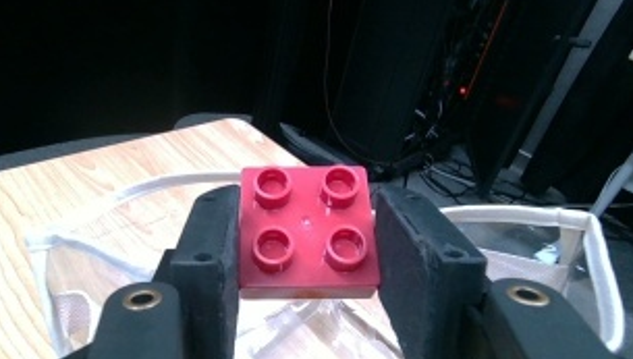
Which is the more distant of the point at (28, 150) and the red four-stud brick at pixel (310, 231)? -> the point at (28, 150)
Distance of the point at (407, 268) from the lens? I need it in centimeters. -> 8.4 centimeters
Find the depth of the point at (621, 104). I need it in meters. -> 1.834 meters
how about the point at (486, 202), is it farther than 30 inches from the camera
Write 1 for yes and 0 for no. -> 1
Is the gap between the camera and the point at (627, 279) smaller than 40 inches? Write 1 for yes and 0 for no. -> 0
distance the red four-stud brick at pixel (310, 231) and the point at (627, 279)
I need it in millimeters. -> 2011 millimeters
